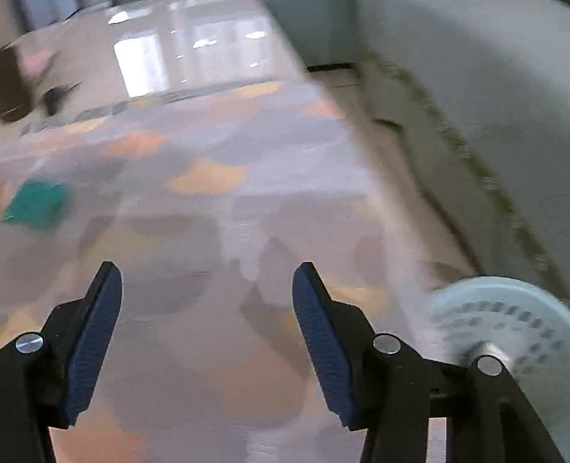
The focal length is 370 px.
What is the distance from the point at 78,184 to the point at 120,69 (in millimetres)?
263

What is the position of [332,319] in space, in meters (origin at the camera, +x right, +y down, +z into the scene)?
(0.012, 0.022, 0.091)

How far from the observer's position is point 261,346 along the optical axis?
0.186m

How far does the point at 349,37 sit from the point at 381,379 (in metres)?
1.201

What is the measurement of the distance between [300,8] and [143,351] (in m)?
1.085

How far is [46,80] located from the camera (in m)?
0.460

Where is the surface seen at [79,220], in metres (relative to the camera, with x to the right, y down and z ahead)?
(-0.153, -0.005, 0.247)

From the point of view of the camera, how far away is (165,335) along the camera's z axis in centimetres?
18.9

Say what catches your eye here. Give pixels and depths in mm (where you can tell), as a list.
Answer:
- teal sofa (513, 80): 416 mm
- pale blue perforated basket (531, 351)

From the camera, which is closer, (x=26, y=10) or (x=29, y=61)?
(x=29, y=61)

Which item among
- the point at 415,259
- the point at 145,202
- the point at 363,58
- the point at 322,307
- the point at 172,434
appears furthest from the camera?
the point at 363,58

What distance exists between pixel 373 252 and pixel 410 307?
42 millimetres

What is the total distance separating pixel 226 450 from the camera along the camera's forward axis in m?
0.150

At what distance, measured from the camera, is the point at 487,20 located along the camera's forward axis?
0.474 meters

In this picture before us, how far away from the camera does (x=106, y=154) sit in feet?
0.996

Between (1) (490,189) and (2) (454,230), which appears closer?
(1) (490,189)

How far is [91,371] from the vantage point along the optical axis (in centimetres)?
7.5

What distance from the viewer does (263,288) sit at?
0.686ft
